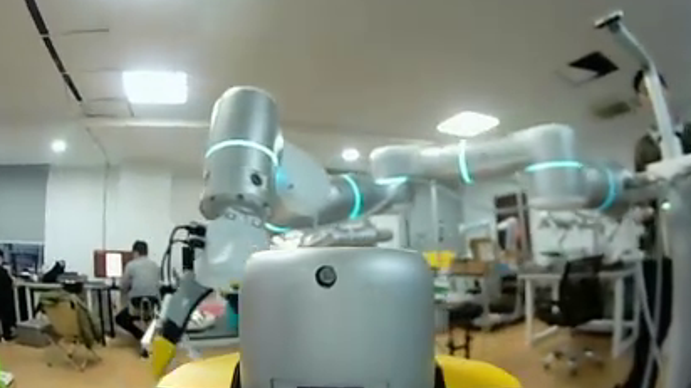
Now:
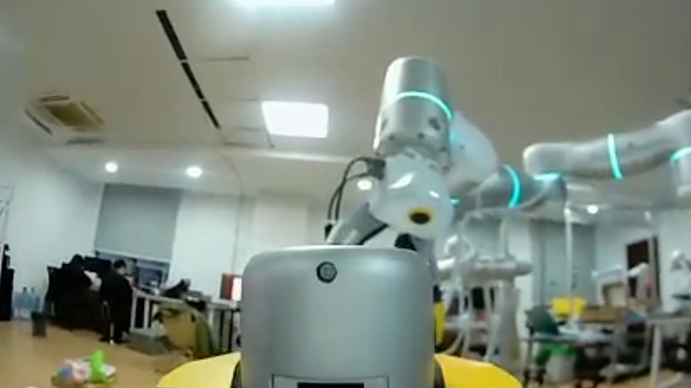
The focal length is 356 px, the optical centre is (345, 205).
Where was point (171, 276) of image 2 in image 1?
[46, 258]
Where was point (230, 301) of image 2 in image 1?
[105, 278]
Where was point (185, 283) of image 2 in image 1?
[60, 264]
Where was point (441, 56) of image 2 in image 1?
[305, 24]
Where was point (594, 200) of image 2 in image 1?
hidden
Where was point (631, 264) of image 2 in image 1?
[499, 218]
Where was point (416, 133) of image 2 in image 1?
[236, 194]
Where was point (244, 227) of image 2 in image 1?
[110, 198]
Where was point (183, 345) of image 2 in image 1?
[67, 333]
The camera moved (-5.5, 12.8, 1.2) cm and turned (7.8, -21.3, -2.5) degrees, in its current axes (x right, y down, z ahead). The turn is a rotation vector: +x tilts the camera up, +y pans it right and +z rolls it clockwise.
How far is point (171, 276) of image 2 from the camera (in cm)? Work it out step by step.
In image 1: (46, 258)
Lens distortion: too large to triangulate
Depth ≈ 462.9 cm
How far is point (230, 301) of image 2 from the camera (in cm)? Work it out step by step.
In image 1: (105, 278)
Lens distortion: too large to triangulate
Depth ≈ 439.9 cm
